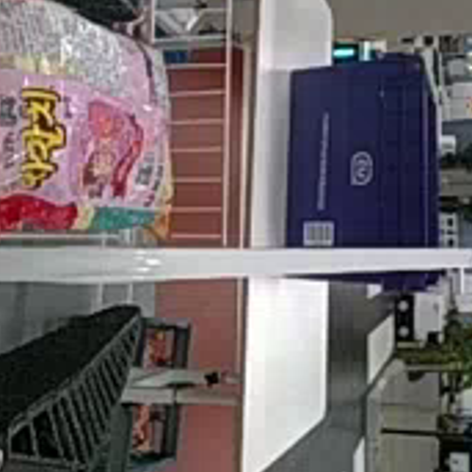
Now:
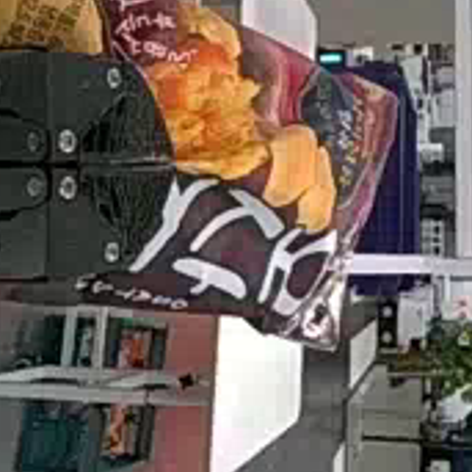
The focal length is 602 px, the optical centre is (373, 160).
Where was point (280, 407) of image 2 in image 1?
[307, 404]
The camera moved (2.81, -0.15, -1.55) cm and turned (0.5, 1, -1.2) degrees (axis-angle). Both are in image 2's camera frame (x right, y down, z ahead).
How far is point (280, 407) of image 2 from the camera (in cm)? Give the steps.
Match in image 1: (307, 404)
Lens distortion: small
Without the rotation = (307, 404) rotated by (-0.5, -1, 1.2) degrees = (291, 409)
Shift in x = 291 - 280 = 11 px
Pixels from centre = 291 - 373 = -82 px
Depth = (focal length · move right - pixels from centre · move ahead) / shift = (602 · 2.81 - (-82) · (-1.55)) / 11 = (1691.62 - 127.1) / 11 = 1564.52 / 11 = 142.2 cm
